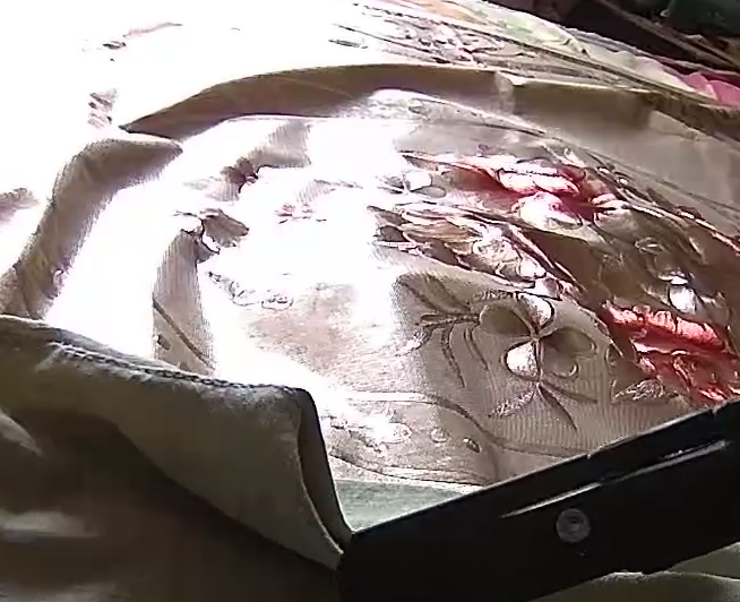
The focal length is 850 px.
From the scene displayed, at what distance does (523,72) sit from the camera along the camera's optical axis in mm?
760

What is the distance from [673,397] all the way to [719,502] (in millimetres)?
222

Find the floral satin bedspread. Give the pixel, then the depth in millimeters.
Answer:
(270, 148), 447 millimeters

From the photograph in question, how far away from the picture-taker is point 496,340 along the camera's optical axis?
315mm

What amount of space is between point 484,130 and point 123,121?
240mm

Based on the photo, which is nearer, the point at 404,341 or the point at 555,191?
the point at 404,341

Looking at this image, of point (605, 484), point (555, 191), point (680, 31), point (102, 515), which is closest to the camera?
point (605, 484)

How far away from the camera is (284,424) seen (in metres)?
0.169

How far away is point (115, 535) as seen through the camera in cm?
17.8

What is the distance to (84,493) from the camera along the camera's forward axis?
0.183 m

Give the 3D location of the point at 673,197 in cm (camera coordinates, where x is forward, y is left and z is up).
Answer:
(58.2, -21.6, 8.1)

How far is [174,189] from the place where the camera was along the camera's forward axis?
14.77 inches

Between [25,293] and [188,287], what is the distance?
63 mm

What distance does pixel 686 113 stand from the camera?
2.632ft

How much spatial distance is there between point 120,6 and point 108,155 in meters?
0.339

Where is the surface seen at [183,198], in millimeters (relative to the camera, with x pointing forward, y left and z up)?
(369, 82, 47)

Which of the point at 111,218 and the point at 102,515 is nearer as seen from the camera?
the point at 102,515

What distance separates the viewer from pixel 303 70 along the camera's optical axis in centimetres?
54.2
